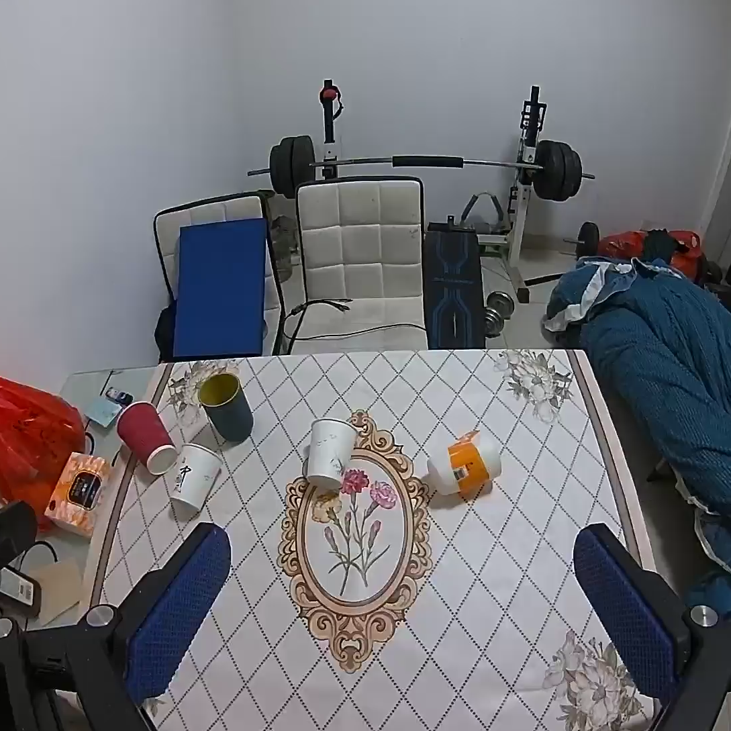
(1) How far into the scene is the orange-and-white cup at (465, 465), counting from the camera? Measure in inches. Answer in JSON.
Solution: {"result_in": 22}
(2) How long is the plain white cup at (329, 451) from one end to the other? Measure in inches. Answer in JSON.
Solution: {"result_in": 4}
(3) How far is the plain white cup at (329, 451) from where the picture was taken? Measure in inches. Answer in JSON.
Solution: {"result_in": 23}
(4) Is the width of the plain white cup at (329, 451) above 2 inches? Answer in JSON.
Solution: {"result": true}
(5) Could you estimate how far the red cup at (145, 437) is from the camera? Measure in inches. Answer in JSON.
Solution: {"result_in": 23}
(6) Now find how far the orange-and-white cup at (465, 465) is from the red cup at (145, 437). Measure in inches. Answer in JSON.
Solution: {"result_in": 20}
